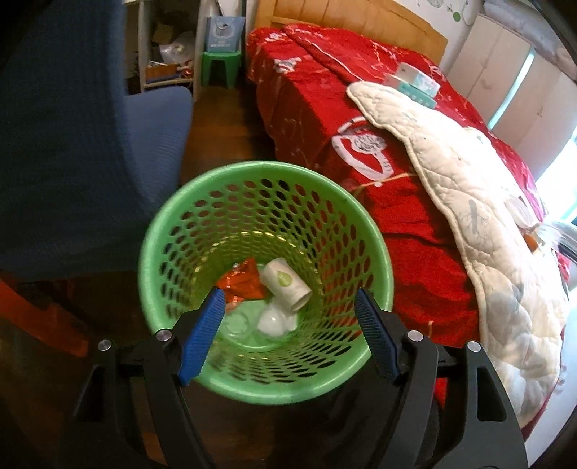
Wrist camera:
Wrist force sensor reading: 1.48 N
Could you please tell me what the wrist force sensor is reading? 1.48 N
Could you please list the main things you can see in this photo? I can see a green perforated basket with a few small items in it, a bed with a red patterned cover and a cream quilted cloth, a dark blue chair, a small green stool and the black gripper fingers.
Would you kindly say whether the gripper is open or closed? It is open.
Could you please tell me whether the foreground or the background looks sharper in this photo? The foreground looks sharper, while the background is somewhat blurry.
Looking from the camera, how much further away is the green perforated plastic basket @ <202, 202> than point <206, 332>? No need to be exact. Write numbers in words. seventeen centimetres
